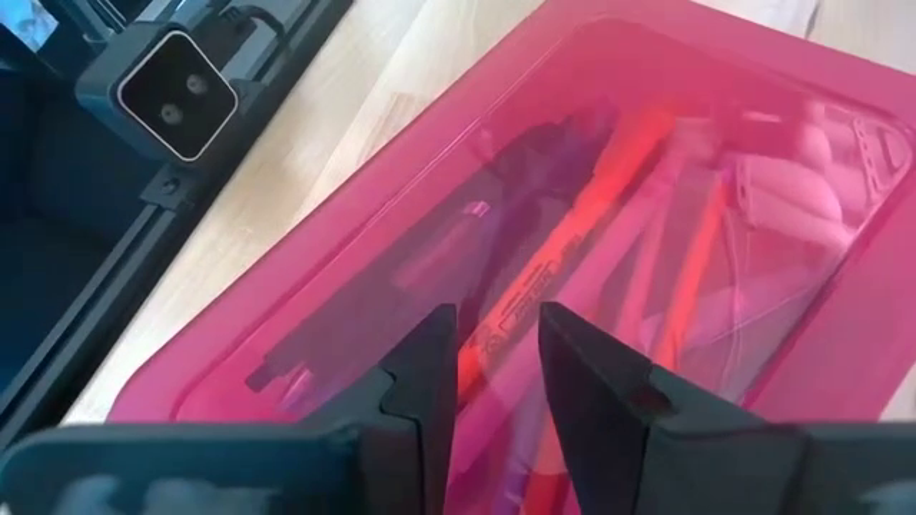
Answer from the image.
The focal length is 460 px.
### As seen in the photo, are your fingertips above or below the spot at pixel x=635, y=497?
above

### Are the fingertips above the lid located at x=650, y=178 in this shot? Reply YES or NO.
NO

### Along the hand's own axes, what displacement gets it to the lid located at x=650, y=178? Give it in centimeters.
5.8 centimeters to the right / 2.5 centimeters up / 6.6 centimeters forward

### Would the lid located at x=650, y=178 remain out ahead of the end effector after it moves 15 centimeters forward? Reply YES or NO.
NO

